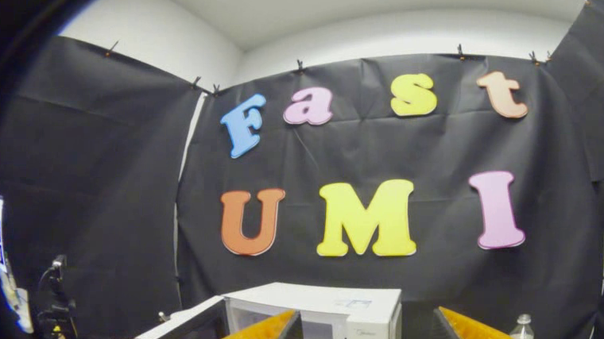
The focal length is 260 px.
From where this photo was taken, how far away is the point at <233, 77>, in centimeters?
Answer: About 213.6 cm
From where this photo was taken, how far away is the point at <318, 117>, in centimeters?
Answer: About 111.5 cm
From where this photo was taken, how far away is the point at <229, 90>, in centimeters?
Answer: About 143.1 cm
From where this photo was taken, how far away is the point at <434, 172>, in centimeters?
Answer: About 81.3 cm
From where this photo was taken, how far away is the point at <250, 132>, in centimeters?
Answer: About 121.3 cm
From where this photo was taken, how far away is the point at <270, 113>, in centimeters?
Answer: About 124.6 cm
